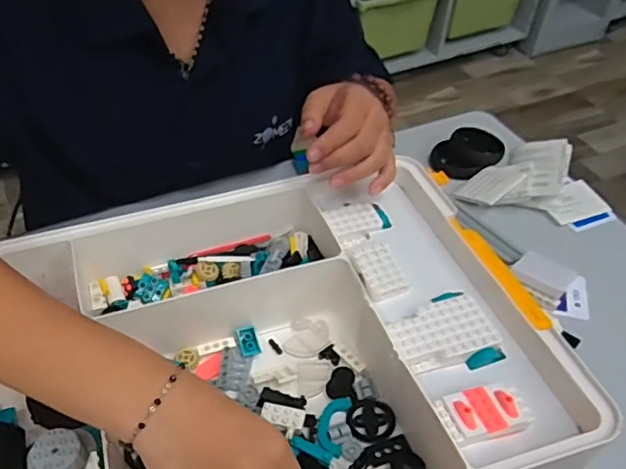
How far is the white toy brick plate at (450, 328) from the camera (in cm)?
42.7
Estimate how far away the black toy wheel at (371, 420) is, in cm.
43.9
